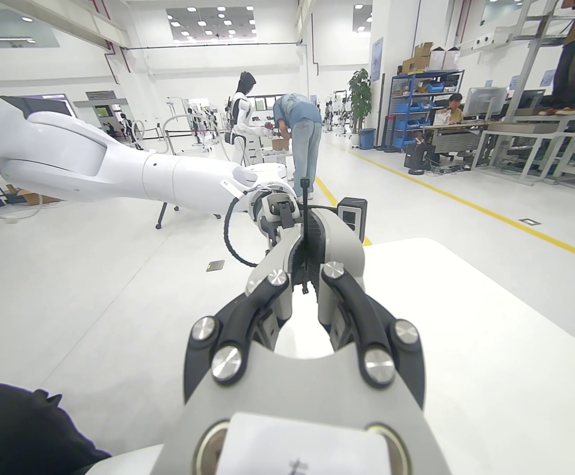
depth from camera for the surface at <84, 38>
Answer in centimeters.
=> 425.5 centimeters
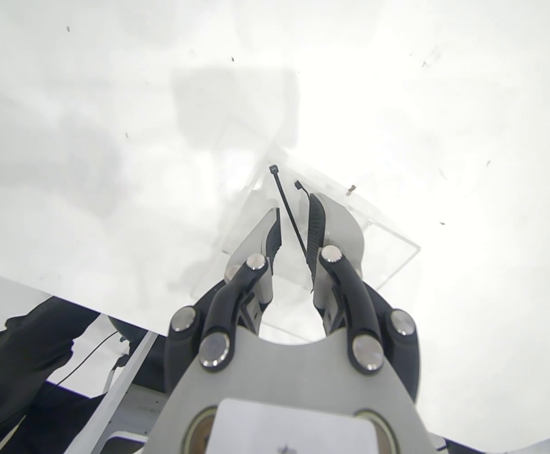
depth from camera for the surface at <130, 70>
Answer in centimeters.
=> 10.5 centimeters
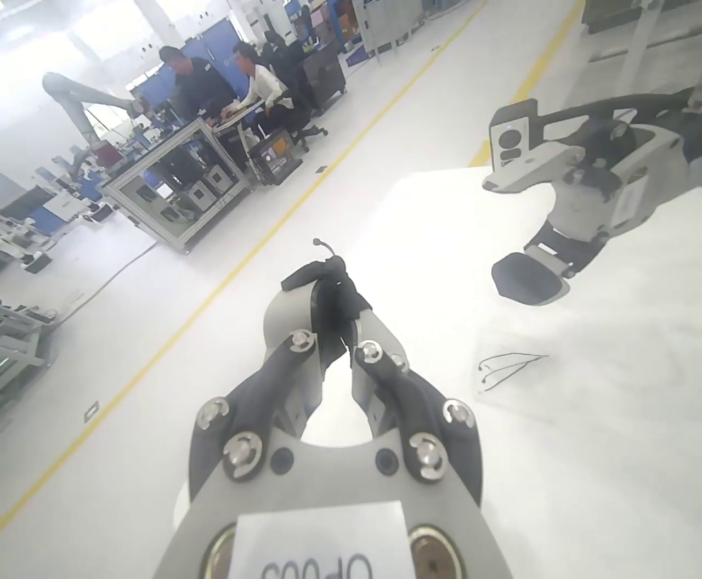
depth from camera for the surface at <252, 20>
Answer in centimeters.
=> 332.8 centimeters
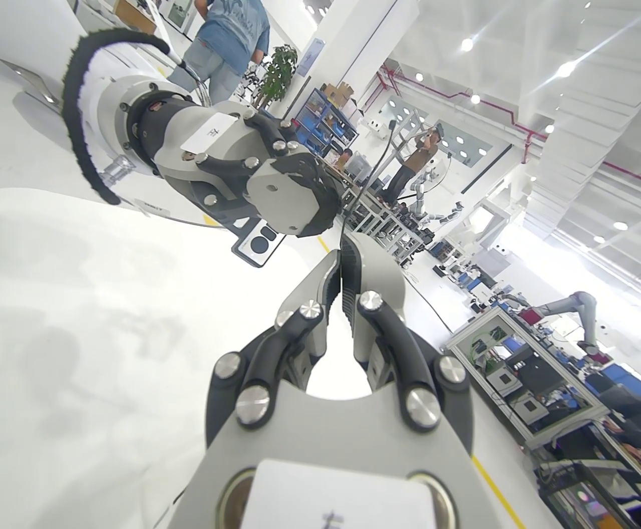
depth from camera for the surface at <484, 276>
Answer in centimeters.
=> 570.6 centimeters
